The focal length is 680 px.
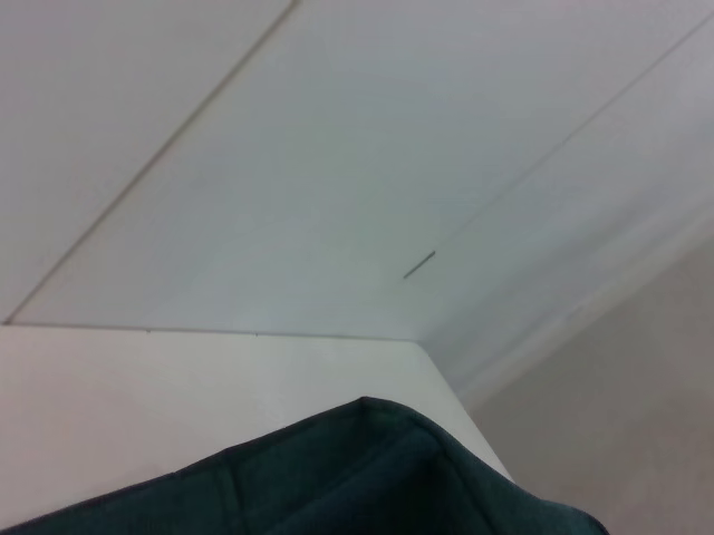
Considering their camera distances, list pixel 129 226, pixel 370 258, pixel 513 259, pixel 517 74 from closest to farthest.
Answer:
1. pixel 129 226
2. pixel 517 74
3. pixel 370 258
4. pixel 513 259

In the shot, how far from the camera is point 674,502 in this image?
5.119 feet

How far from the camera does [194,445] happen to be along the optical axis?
1.522ft

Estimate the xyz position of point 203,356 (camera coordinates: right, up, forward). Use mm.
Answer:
(-115, -68, 536)

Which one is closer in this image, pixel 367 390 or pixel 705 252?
pixel 367 390

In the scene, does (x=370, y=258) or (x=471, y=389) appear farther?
(x=471, y=389)

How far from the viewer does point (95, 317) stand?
0.452m

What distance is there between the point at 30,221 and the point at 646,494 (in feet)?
5.221

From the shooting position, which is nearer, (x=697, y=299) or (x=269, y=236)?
(x=269, y=236)

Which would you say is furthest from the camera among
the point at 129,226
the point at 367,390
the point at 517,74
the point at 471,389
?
the point at 471,389

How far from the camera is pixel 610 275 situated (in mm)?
1266

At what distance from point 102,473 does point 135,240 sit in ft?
0.444

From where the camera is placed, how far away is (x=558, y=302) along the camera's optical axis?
1.204m

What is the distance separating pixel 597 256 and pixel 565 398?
690 millimetres

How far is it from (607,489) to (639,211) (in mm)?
899

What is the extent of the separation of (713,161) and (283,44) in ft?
2.694

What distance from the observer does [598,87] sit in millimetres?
572

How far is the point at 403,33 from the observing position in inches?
15.09

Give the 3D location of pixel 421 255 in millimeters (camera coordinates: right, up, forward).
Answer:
(70, 15, 671)

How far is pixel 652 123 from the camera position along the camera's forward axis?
2.323ft

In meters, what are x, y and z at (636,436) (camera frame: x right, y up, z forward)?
(0.664, -0.386, 1.593)

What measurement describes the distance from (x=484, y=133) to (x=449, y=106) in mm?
71

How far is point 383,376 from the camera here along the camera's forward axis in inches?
30.21
